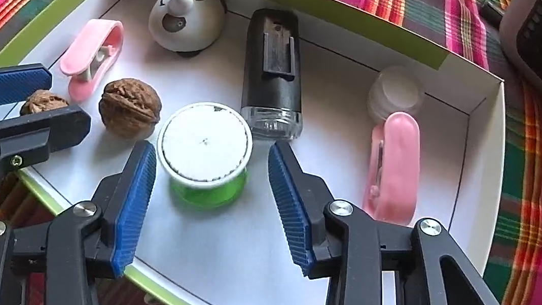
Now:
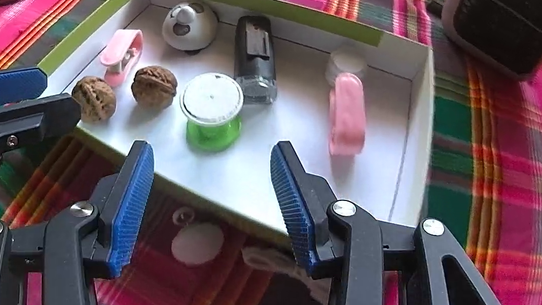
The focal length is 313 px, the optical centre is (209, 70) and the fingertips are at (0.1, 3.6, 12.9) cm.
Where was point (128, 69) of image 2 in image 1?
[100, 76]
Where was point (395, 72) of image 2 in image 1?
[453, 104]
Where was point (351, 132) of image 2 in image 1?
[400, 203]
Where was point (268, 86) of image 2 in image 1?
[290, 123]
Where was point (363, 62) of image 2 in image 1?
[418, 89]
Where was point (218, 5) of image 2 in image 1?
out of view
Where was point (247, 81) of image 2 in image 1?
[260, 115]
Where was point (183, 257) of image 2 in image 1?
out of view
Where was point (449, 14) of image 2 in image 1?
[511, 28]
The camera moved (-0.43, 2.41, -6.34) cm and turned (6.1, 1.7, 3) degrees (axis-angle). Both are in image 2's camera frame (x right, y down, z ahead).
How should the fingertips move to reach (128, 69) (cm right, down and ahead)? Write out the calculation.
In image 1: (100, 76)
Lens distortion: small
Corrected for the turn = (100, 76) rotated by (-6.1, -1.7, -3) degrees = (90, 116)
Parallax in y = 116 - 69 = 47 px
Pixels from centre = 116 - 70 = 46 px
Depth = (focal length * move down - pixels from centre * move ahead) / parallax = (313 * 2.41 - 46 * (-6.34)) / 47 = (754.33 - (-291.64)) / 47 = 1045.97 / 47 = 22.3 cm
Right of the camera = (x - centre x) * depth / focal length = (128 - 209) * 22.3 / 313 = -5.8 cm
Down from the camera = (y - centre y) * depth / focal length = (69 - 70) * 22.3 / 313 = -0.1 cm
Offset = (right, down, depth) - fingertips = (-5.8, -0.1, 22.3) - (0.1, 3.6, 12.9) = (-5.9, -3.7, 9.4) cm
If I closed now, would that point be between the fingertips? no
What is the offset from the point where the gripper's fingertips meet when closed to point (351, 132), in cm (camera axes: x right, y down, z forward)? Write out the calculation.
In image 1: (400, 203)
Lens distortion: too large to triangulate
Estimated depth ~ 15.7 cm
Right of the camera ~ 7.8 cm
Down from the camera ~ 3.4 cm
Offset = (right, down, depth) - fingertips = (7.8, 3.4, 15.7) - (0.1, 3.6, 12.9) = (7.7, -0.2, 2.8) cm
If I closed now, would that point be between the fingertips? no
